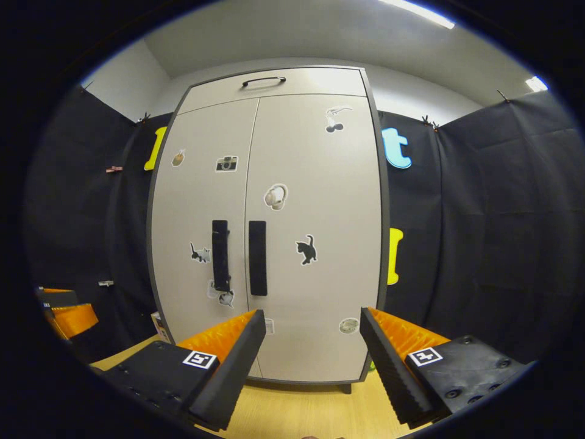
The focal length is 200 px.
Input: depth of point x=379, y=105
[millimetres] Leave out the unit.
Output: 1062
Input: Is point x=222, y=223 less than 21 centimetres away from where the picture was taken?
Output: no
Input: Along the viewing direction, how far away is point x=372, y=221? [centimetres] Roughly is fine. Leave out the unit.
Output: 33
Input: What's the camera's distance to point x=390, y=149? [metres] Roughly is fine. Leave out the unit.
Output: 0.92
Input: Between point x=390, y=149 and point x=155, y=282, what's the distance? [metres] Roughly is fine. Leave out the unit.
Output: 1.20
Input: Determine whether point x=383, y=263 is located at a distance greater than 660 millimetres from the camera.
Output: no
